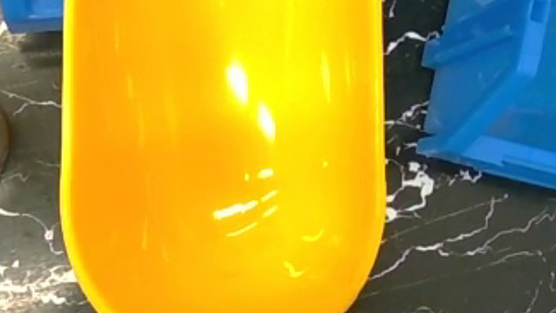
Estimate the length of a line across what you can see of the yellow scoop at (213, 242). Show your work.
Physical size ~ 5.3 cm
Edges: (67, 242), (377, 242)
Size in the image = 377 - 67 = 310 px
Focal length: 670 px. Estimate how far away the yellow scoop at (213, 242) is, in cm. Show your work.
Depth = focal length * physical size / size in the image = 670 * 5.3 / 310 = 11.5 cm
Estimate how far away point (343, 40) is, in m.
0.123
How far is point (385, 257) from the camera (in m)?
0.436
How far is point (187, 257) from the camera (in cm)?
11.7
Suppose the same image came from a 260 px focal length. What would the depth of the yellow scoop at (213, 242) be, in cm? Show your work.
Depth = focal length * physical size / size in the image = 260 * 5.3 / 310 = 4.4 cm
